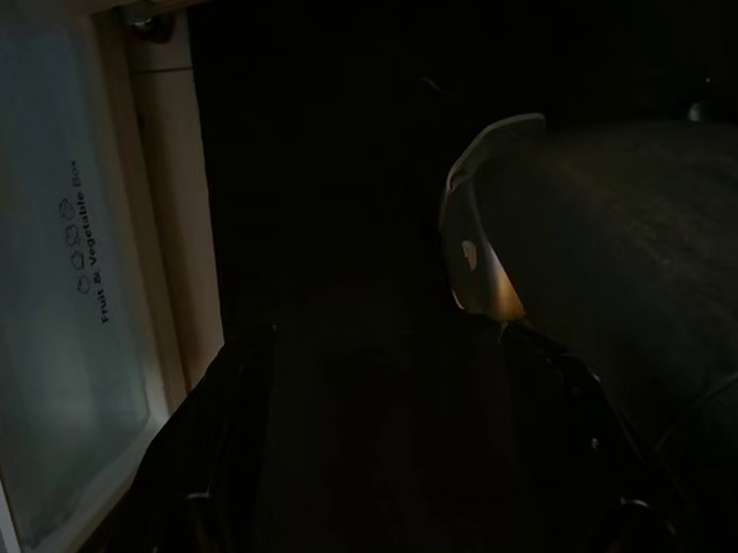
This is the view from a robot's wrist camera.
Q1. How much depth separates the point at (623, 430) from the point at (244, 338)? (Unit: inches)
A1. 0.8 inches

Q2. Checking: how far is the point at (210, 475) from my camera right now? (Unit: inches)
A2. 2.6 inches

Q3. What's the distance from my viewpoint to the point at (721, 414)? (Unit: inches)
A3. 3.4 inches

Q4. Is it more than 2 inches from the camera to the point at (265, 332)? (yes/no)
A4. Yes

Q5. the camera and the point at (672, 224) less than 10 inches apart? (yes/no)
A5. Yes

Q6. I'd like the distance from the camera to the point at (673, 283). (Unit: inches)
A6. 3.8 inches

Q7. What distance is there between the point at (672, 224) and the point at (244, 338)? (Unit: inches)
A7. 3.5 inches

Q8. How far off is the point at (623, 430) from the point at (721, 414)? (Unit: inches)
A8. 1.1 inches

